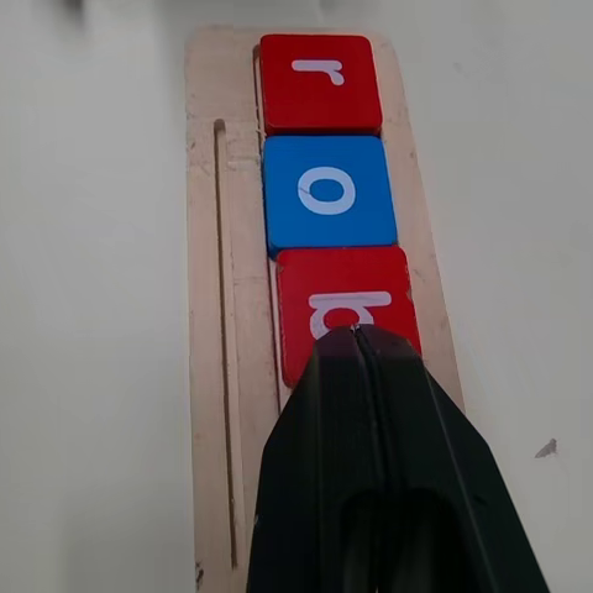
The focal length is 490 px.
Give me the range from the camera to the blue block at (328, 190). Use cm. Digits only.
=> 11.9
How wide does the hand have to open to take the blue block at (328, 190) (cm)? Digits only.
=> 3.2
